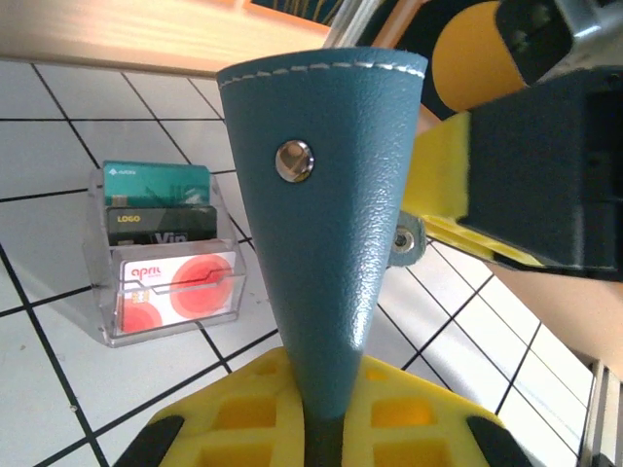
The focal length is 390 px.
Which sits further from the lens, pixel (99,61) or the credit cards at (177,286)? Pixel (99,61)
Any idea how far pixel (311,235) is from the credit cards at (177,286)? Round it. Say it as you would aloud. Ten inches
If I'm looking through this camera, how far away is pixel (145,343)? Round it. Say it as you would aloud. Eleven inches
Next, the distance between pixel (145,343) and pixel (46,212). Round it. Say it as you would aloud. Six inches
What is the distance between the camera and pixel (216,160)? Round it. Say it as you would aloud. Nineteen inches
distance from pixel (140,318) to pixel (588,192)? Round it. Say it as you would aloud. Eleven inches
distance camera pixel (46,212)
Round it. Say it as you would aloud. Twelve inches
